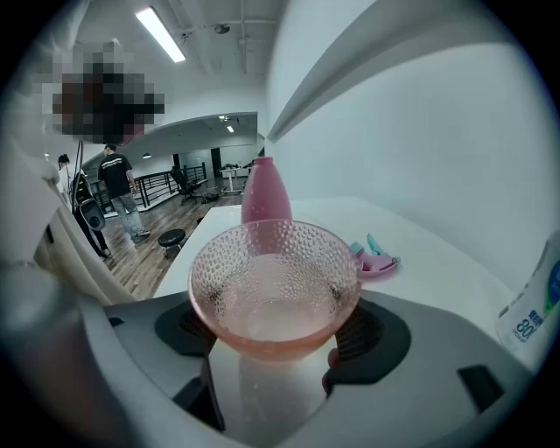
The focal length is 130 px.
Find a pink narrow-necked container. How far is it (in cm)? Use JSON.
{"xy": [265, 198], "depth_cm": 17.2}
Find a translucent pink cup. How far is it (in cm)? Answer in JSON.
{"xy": [289, 263], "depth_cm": 9.4}
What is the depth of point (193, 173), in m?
4.59
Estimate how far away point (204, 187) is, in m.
4.37
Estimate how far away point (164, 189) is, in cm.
365.4
